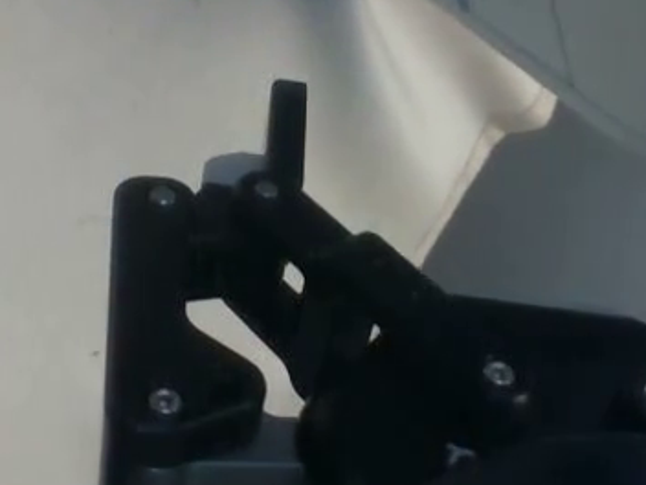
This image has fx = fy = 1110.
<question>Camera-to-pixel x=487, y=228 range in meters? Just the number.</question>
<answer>0.878</answer>
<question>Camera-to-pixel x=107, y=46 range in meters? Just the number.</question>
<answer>0.555</answer>
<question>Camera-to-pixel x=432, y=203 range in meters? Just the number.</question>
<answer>0.753</answer>
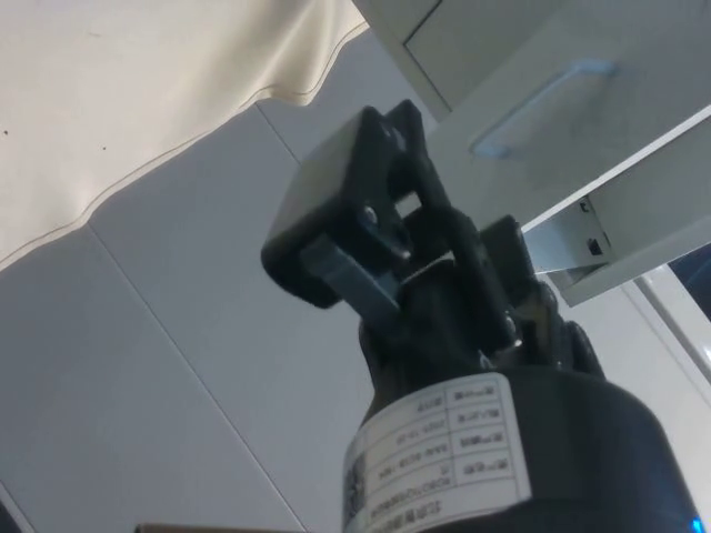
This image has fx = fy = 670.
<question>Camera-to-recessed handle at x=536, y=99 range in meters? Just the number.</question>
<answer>0.303</answer>
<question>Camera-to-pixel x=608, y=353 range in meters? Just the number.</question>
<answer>1.355</answer>
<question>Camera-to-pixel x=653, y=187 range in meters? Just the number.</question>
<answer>0.459</answer>
